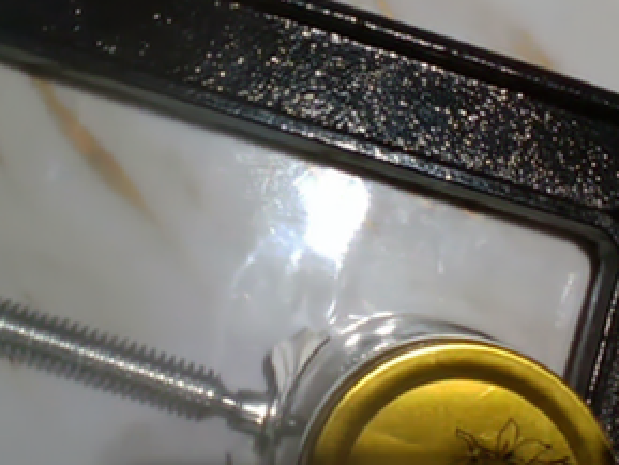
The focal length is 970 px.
3D distance between the spot at pixel x=577, y=22 and the spot at pixel x=26, y=121 (centimeters)	18.0
the black C-clamp at x=240, y=65 depth value (centimeters)	29.9
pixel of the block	block not found
